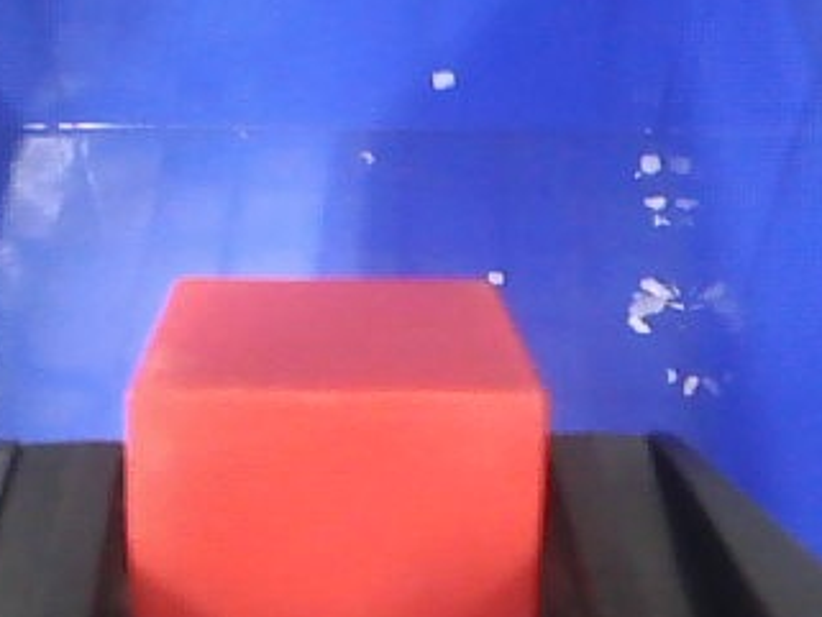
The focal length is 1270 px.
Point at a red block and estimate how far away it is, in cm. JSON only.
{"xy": [339, 436], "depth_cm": 10.5}
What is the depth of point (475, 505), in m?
0.107
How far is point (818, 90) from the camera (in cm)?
30.2
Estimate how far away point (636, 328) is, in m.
0.419
